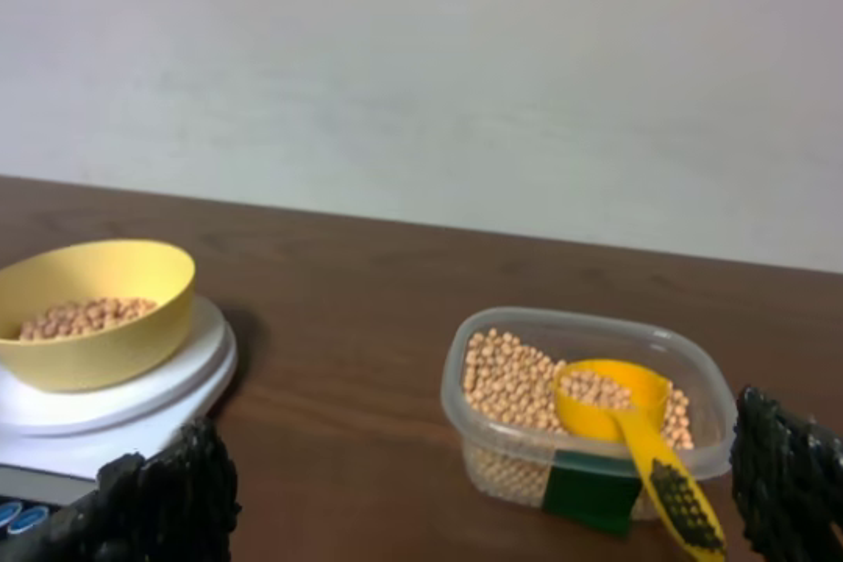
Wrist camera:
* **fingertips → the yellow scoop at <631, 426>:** 0.179 meters
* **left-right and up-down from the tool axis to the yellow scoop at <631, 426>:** Right 0.081 meters, down 0.099 meters
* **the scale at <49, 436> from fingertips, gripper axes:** Left 0.232 meters, down 0.124 meters, forward 0.143 meters
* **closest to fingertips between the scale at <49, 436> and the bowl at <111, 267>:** The scale
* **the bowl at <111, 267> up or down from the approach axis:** Down
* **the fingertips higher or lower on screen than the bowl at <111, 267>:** Lower
